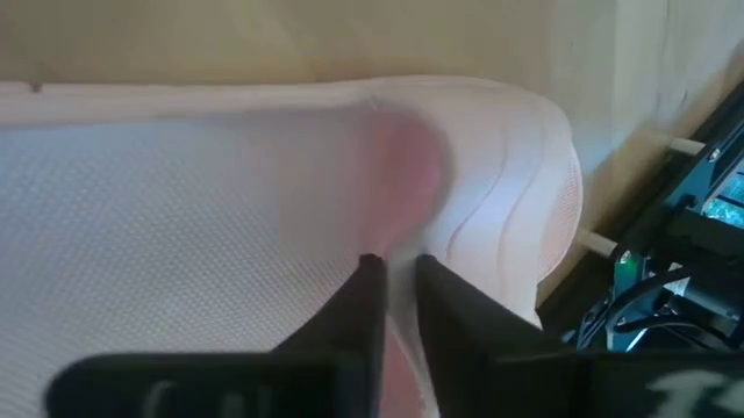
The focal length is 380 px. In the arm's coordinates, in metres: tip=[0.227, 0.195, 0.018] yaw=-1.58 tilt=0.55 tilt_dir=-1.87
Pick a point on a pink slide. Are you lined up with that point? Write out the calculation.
Pink slide: at (200, 199)
Spot straight below the gripper: (347, 212)
Error right in the image: about -0.047 m
Error up in the image: about 0.019 m
Image right, in the arm's axes = (cos(yaw), sin(yaw)) = (cos(-1.58), sin(-1.58)) = (-0.009, -1.000)
Image up, in the arm's axes = (-sin(yaw), cos(yaw)) = (1.000, -0.009)
Move = error right * image right + error up * image up = -0.047 * (-0.009, -1.000) + 0.019 * (1.000, -0.009) = (0.019, 0.047) m
New position = tip + move = (0.227, 0.195) + (0.019, 0.047) = (0.246, 0.242) m
Length of the move = sqrt(0.019^2 + 0.047^2) = 0.051 m
Lined up (within 0.02 m)? 0.051 >= 0.02, so no
